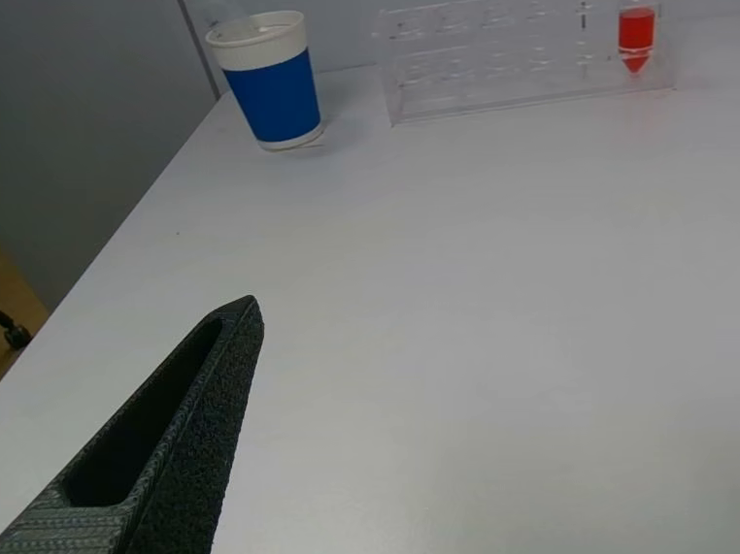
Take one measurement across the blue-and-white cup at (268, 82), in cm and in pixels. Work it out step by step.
Physical size ≈ 6.5 cm
Opposite edges: (233, 91), (312, 71)
Apparent size = sqrt((312 - 233)^2 + (91 - 71)^2) = 81 px
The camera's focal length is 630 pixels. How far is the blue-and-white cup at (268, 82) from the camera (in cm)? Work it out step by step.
Depth = focal length * physical size / apparent size = 630 * 6.5 / 81 = 50.6 cm
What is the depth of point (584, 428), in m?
0.265
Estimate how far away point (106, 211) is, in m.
0.874
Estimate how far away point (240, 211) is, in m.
0.457
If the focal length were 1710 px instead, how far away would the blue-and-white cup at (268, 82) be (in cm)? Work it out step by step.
Depth = focal length * physical size / apparent size = 1710 * 6.5 / 81 = 137.2 cm
